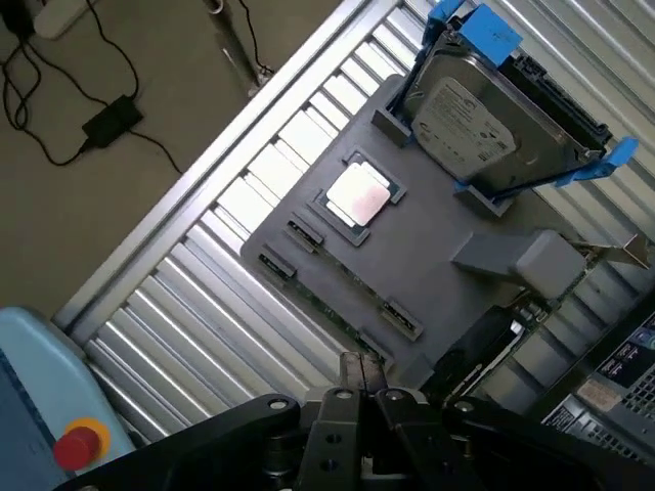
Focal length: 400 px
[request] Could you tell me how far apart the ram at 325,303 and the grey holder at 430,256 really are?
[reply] 9.9 cm
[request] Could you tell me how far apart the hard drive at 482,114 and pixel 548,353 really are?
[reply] 23.9 cm
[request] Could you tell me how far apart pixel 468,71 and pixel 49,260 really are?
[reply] 136.5 cm
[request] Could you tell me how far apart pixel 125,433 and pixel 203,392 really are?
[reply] 6.8 cm
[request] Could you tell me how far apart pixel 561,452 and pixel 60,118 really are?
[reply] 146.2 cm
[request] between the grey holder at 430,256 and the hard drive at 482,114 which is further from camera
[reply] The grey holder
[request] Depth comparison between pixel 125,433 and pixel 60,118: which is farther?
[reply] Pixel 60,118
